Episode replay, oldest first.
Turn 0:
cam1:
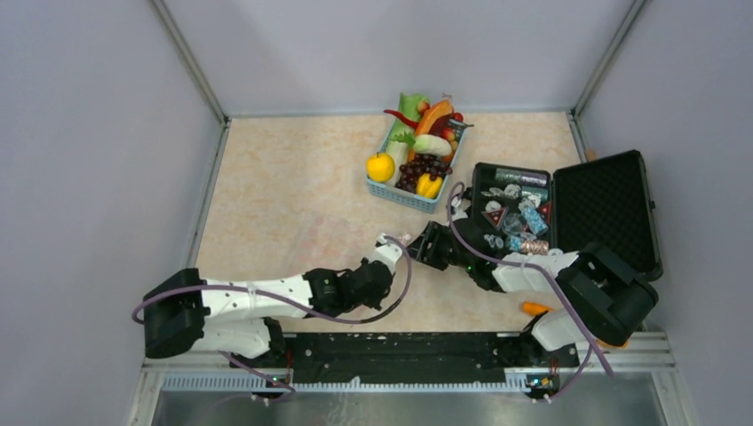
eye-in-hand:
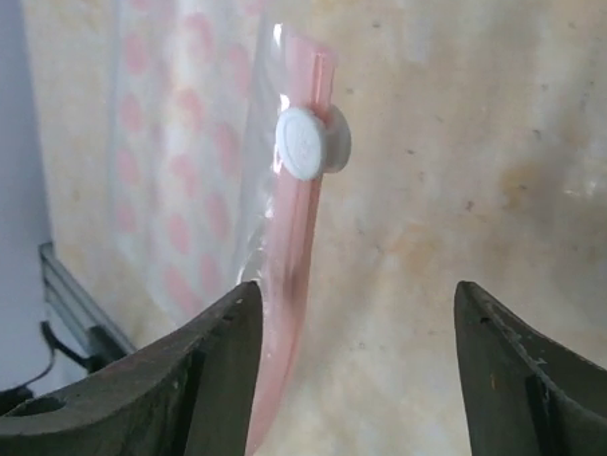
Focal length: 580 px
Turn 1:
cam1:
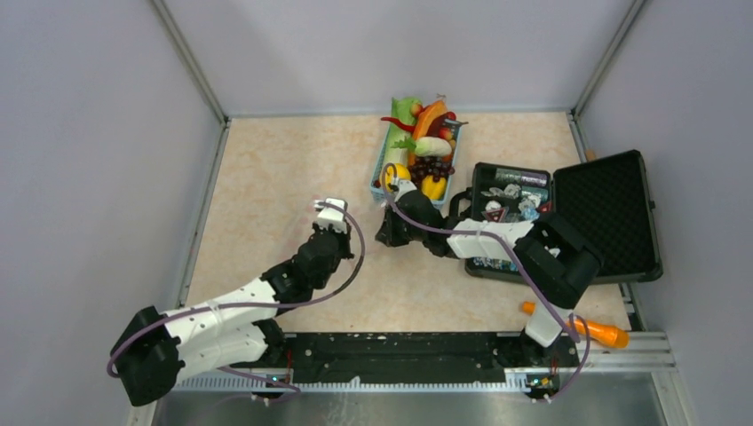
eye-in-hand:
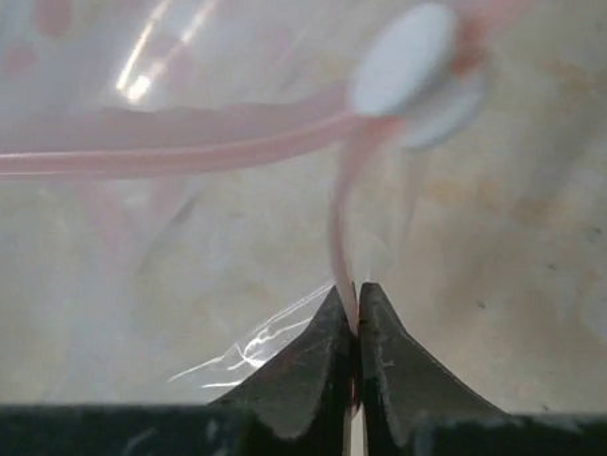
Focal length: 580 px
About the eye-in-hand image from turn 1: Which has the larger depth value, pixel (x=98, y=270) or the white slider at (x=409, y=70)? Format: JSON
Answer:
{"result": "pixel (x=98, y=270)"}
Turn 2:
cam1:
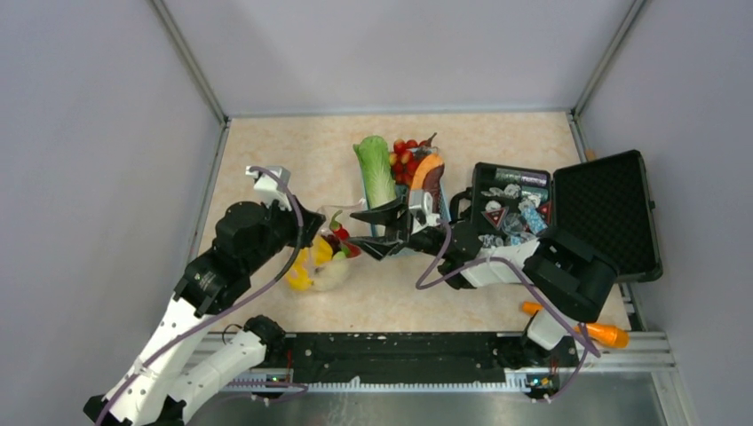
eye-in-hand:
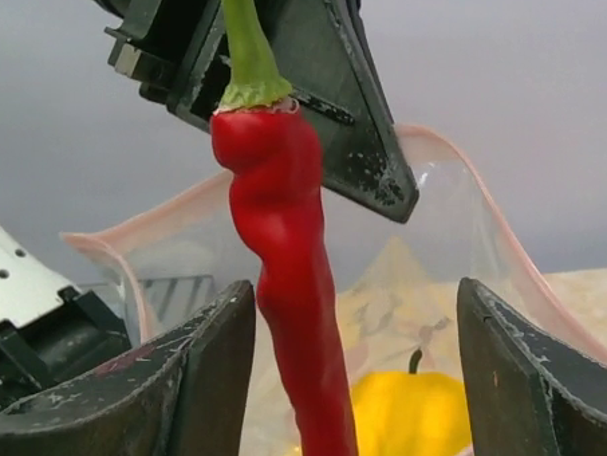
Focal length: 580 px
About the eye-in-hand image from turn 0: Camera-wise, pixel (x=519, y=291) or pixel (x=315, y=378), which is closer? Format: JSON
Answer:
{"result": "pixel (x=519, y=291)"}
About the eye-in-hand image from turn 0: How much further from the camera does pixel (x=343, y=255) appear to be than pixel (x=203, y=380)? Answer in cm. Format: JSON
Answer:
{"result_cm": 13.0}
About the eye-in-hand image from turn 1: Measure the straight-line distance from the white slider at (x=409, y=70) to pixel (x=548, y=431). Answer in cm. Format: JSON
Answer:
{"result_cm": 16.7}
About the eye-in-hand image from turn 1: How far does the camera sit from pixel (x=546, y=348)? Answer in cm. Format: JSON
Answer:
{"result_cm": 16.8}
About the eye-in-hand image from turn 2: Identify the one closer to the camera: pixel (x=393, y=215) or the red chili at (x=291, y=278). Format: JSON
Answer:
{"result": "red chili at (x=291, y=278)"}
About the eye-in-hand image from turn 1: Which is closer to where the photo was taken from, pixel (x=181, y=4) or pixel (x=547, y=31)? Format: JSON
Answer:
{"result": "pixel (x=547, y=31)"}
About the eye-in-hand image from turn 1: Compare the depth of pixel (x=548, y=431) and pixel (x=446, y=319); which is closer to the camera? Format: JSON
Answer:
{"result": "pixel (x=548, y=431)"}
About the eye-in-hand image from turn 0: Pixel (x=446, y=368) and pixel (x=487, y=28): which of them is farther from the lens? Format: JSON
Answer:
{"result": "pixel (x=446, y=368)"}
